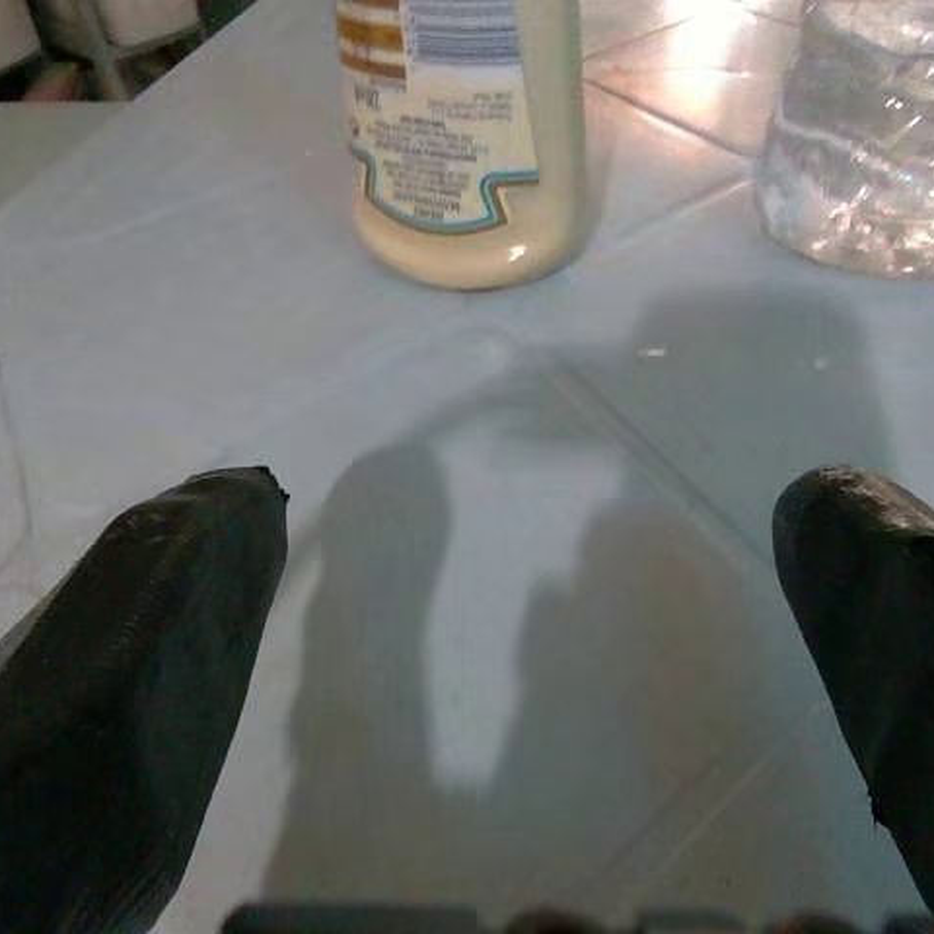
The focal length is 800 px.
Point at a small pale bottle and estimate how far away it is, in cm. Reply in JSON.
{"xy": [466, 98], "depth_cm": 15.4}
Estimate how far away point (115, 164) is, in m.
0.257
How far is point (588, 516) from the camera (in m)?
0.143
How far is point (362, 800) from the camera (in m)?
0.110
